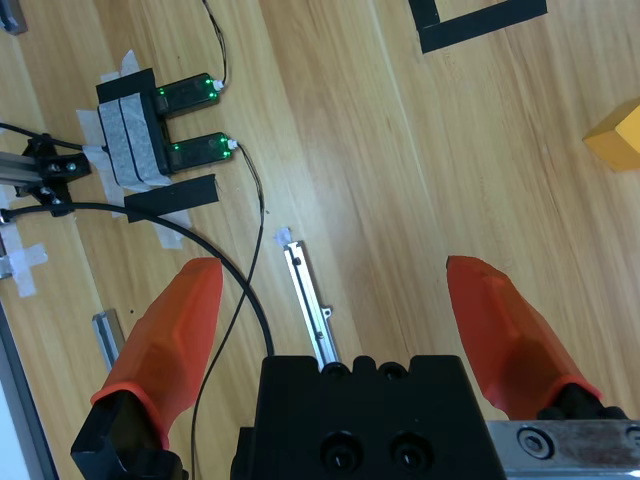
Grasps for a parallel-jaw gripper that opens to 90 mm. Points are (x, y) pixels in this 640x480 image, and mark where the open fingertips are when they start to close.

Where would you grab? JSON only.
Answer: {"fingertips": [[158, 82], [186, 181]]}

